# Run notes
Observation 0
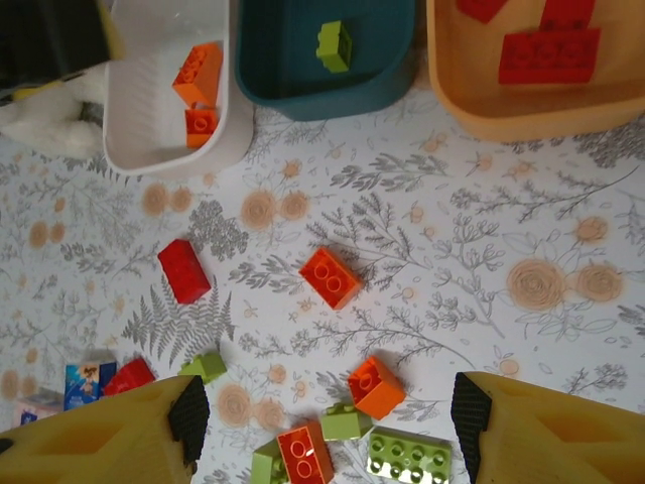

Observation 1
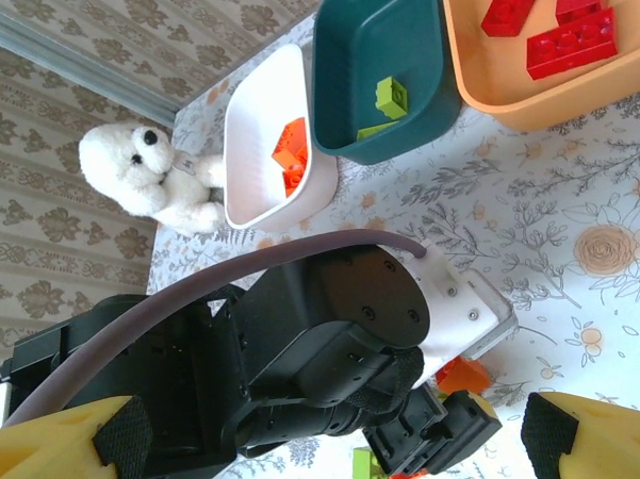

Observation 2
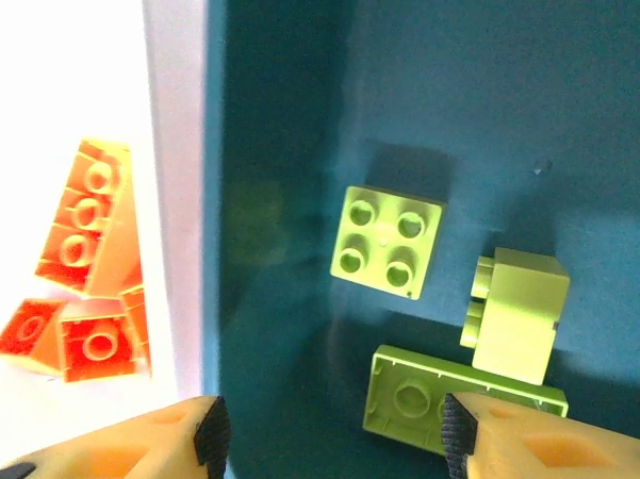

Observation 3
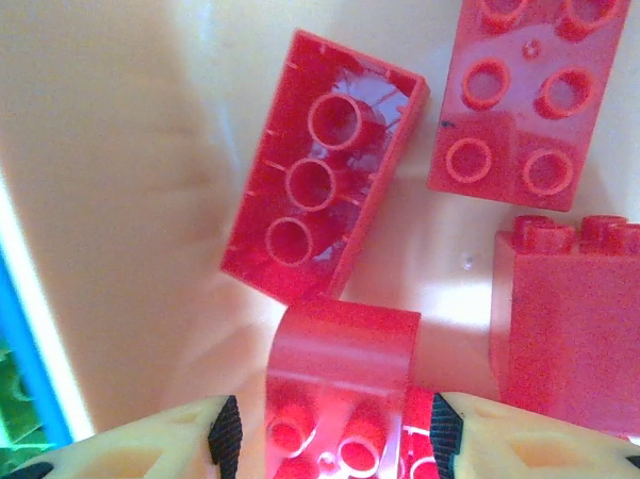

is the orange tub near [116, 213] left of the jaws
yes
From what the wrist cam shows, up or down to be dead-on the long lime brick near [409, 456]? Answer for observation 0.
It has to go down to point at the long lime brick near [409, 456].
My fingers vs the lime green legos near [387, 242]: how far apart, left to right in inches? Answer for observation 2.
0.7 inches right to line up with the lime green legos near [387, 242].
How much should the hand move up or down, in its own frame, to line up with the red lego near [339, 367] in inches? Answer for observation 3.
0.4 inches up.
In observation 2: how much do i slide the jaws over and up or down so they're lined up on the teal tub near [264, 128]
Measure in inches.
Move 0.8 inches left and 2.2 inches up.
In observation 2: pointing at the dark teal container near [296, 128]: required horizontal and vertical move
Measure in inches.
The offset is 0.4 inches left and 2.1 inches up.
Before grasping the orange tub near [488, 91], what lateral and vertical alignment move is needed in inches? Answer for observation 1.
Adjust 5.8 inches right and 1.9 inches up.
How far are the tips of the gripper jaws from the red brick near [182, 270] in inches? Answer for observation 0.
13.7 inches away.
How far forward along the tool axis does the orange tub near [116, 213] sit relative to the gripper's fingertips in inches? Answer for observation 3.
Around 1.0 inches to go.
